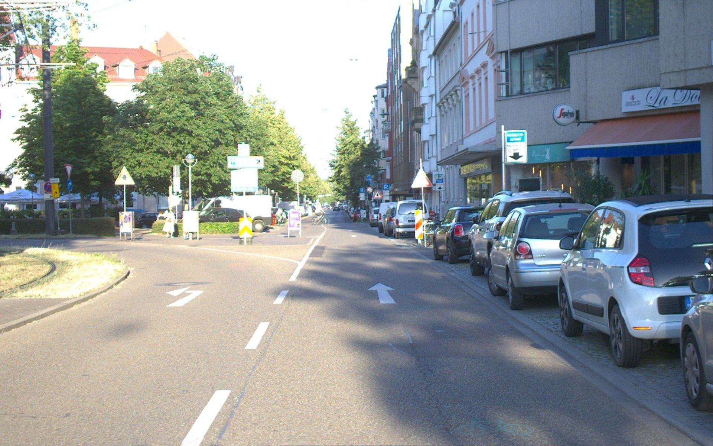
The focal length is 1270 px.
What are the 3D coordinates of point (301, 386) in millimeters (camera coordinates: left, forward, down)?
(460, 11103, 1454)

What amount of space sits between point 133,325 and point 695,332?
9.31m

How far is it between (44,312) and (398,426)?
430 inches

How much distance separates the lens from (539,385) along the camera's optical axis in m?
11.1

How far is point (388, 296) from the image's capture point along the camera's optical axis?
21370mm

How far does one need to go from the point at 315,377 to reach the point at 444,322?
17.8 ft

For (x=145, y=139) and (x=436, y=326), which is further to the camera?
(x=145, y=139)

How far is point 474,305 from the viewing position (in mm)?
19702

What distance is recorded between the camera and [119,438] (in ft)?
28.1

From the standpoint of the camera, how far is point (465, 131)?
76301mm

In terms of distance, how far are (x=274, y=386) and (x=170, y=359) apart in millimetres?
2367

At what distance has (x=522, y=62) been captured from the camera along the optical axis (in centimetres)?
5276

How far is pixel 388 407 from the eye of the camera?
987 centimetres

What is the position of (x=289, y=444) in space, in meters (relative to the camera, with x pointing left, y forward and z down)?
(0.42, 8.32, 1.47)

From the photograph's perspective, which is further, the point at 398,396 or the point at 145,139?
the point at 145,139

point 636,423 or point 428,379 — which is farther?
point 428,379

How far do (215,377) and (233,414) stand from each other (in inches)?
84.6

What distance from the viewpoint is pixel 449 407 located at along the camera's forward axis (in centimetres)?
991

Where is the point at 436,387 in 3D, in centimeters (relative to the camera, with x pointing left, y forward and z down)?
(-72, 1114, 147)

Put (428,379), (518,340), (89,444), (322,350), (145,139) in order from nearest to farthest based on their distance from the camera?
(89,444) → (428,379) → (322,350) → (518,340) → (145,139)

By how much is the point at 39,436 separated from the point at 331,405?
239cm

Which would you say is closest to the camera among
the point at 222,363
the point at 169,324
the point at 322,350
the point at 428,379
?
the point at 428,379

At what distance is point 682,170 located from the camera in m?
34.6
